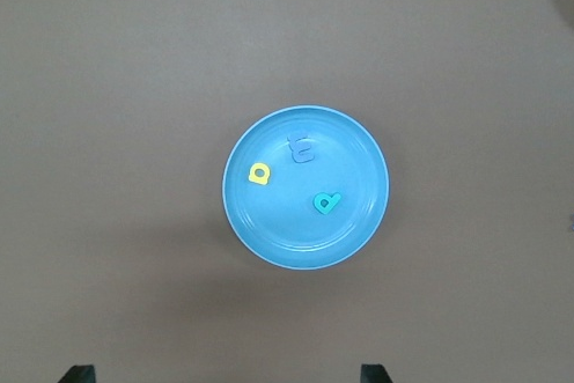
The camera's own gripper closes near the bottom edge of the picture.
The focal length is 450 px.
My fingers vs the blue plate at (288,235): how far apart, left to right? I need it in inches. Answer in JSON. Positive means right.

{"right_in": 1.9}

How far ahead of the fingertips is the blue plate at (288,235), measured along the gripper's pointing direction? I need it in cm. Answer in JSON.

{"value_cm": 39.6}

